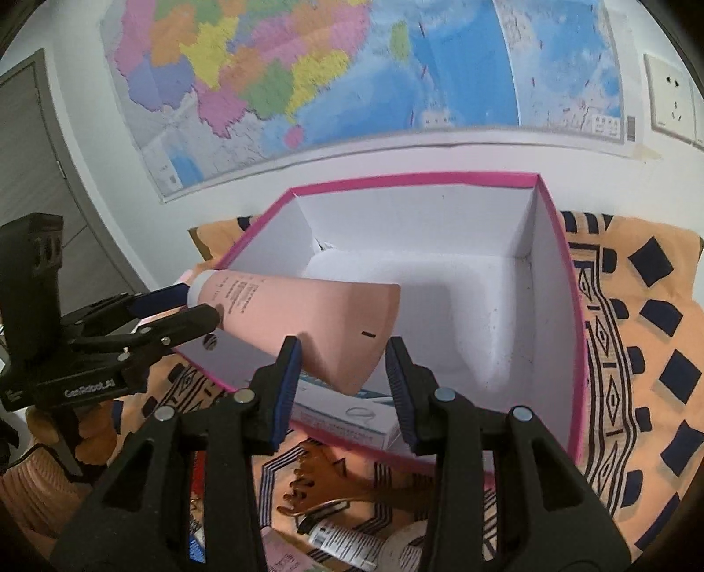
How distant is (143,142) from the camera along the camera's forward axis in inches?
18.68

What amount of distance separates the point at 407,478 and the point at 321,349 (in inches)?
5.16

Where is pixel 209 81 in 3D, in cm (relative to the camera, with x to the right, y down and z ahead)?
(-20.5, -30.3, 30.3)

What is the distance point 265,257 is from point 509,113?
31.4 cm

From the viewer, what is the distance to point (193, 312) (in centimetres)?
14.5

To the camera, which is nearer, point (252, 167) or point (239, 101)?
point (239, 101)

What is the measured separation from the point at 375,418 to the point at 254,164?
392 mm

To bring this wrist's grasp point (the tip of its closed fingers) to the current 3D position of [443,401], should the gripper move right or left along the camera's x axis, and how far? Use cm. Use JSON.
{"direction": "right", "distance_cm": 3.1}

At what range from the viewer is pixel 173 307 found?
0.20 meters

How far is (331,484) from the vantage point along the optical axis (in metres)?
0.16

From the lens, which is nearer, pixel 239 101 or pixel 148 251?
pixel 239 101

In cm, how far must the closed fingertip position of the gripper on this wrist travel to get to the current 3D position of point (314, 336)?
1.6

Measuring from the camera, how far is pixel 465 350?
215mm

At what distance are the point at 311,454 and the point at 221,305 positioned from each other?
0.440 ft

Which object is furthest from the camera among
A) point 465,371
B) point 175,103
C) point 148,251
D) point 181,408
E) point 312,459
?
point 148,251

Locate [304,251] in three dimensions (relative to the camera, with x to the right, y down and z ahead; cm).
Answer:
(-5.0, -3.5, 37.0)

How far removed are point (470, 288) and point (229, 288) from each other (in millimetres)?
226

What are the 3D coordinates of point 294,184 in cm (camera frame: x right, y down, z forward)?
(-6.9, -13.8, 38.4)

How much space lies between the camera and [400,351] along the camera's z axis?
10.6 centimetres

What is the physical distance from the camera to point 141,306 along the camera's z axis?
0.17 metres

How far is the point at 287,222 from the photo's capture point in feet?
1.10

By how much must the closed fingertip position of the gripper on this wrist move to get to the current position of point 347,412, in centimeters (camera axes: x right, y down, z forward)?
(0.3, 4.8, 2.4)

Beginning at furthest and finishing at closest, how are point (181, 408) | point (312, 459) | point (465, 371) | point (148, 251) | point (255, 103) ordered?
point (148, 251) → point (255, 103) → point (181, 408) → point (465, 371) → point (312, 459)

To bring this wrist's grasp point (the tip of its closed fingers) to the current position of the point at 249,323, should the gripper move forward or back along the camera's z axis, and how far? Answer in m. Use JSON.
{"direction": "forward", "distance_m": 0.023}

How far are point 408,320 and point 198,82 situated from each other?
0.47 metres

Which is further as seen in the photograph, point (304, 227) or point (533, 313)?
point (304, 227)

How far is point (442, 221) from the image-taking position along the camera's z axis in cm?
27.3
